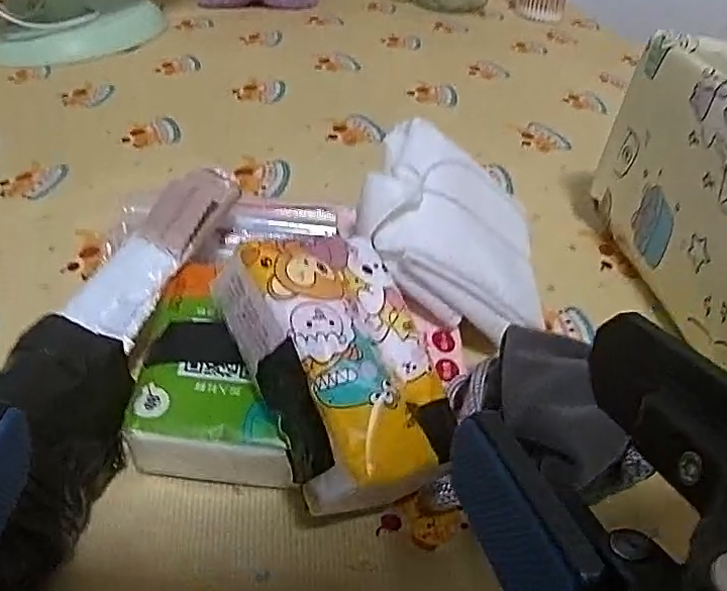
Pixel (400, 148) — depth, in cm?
~24.2 cm
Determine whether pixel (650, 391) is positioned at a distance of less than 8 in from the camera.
Yes
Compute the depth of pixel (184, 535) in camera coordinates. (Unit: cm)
~15.5 cm
